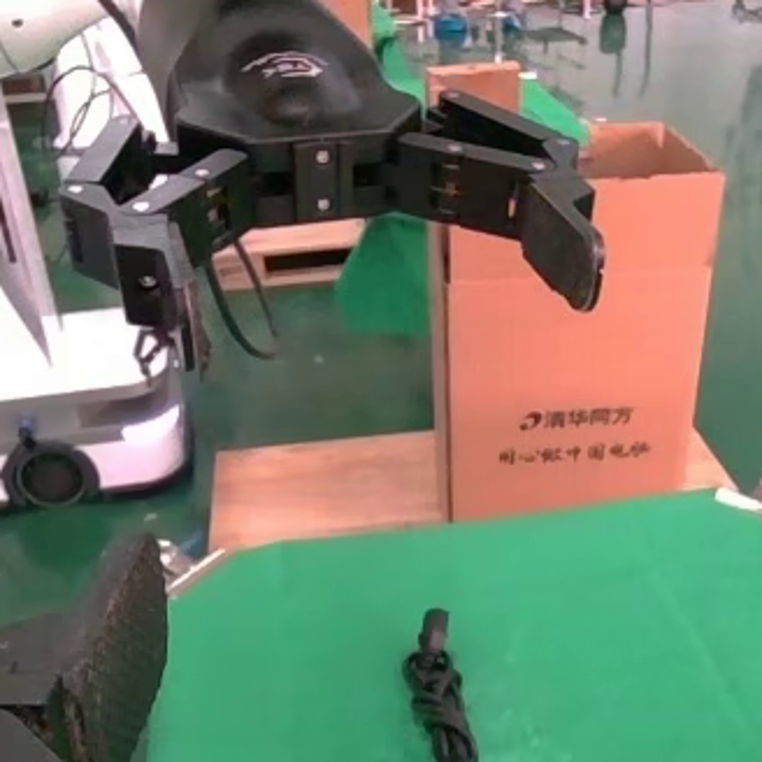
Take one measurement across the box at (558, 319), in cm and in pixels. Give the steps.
Physical span ~ 40.2 cm
Endpoints: (438, 326), (705, 312)
Span in the image = sqrt((705 - 438)**2 + (326 - 312)**2) = 267 px
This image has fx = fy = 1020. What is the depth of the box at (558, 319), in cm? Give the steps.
Depth = focal length * physical span / span in the image = 1020 * 40.2 / 267 = 153.6 cm
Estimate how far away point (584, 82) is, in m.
4.55
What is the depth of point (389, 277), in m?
2.21
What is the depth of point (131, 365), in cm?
215.5
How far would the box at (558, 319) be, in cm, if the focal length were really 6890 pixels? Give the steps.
Depth = focal length * physical span / span in the image = 6890 * 40.2 / 267 = 1037.4 cm
